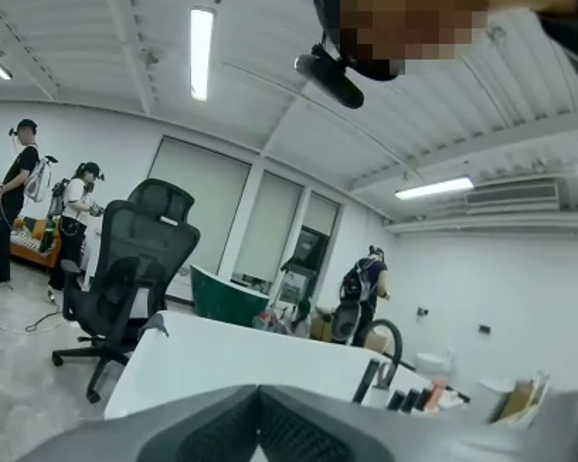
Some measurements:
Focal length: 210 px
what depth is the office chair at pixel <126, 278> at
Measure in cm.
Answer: 79 centimetres
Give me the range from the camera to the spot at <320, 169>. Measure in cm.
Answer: 375 centimetres
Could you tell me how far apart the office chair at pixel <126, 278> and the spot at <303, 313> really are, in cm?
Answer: 230 centimetres
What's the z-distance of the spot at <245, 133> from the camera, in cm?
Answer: 326 centimetres
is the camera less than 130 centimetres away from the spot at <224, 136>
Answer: no
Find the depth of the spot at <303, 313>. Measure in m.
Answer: 2.67 metres
